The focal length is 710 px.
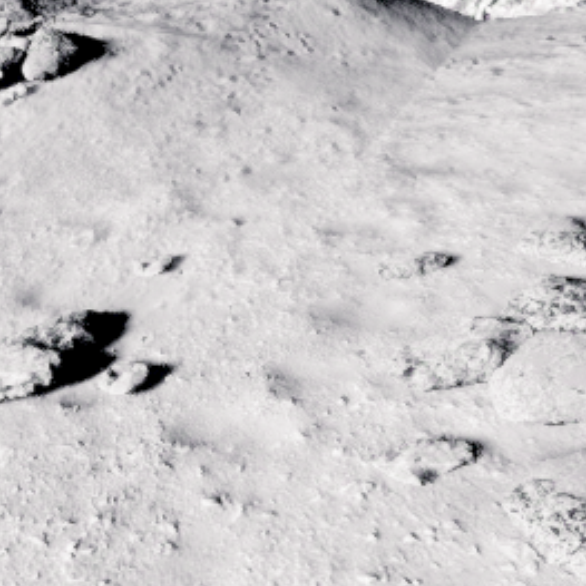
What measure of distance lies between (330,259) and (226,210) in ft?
7.68

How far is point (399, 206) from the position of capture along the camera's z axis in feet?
32.3

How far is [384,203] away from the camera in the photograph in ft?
32.8

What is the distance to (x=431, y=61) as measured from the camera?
1729cm

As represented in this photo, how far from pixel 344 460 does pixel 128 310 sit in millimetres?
3696

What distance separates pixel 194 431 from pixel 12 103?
12.0m

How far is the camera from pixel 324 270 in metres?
8.48

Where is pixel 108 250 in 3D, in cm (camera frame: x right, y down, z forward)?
(-263, -59, 978)

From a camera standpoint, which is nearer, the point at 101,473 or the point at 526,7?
the point at 101,473

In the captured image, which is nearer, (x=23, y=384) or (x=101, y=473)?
(x=101, y=473)

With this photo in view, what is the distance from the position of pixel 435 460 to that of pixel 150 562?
219 cm

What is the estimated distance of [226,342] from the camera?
24.3ft

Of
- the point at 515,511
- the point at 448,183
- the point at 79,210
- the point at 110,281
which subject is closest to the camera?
the point at 515,511

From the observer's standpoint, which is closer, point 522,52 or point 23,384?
point 23,384

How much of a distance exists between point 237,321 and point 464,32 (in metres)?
14.9

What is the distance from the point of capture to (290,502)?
5.28 metres

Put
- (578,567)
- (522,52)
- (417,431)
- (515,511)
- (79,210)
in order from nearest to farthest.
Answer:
(578,567) < (515,511) < (417,431) < (79,210) < (522,52)

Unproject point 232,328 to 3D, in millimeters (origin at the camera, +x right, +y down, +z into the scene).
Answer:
(-682, 393, 7621)

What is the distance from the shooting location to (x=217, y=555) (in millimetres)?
4894

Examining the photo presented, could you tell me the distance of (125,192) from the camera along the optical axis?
11.5 metres

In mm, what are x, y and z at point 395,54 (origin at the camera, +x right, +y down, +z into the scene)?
(2172, -5407, 17331)

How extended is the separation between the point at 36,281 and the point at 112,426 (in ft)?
12.1

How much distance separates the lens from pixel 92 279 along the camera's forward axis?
9.11 metres
